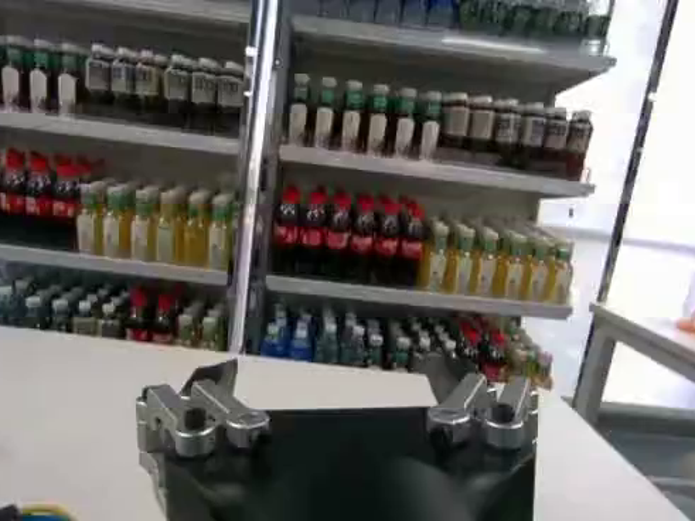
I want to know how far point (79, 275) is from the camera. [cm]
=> About 150.6cm from the camera.
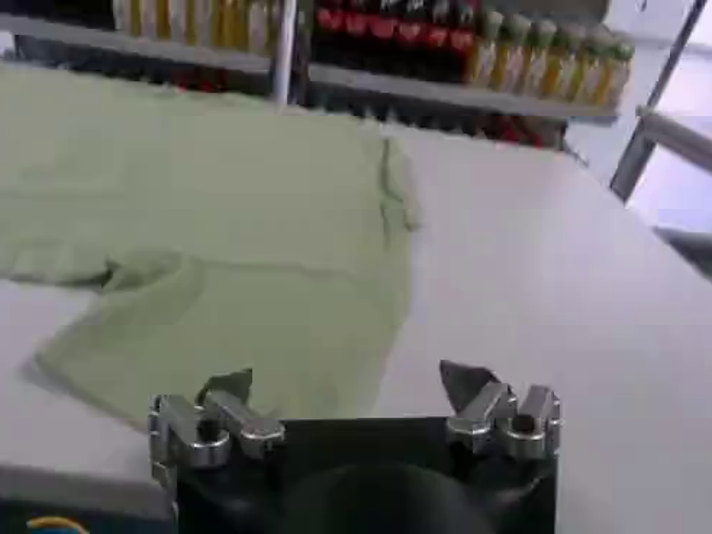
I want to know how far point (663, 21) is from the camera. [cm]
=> About 170.9cm from the camera.
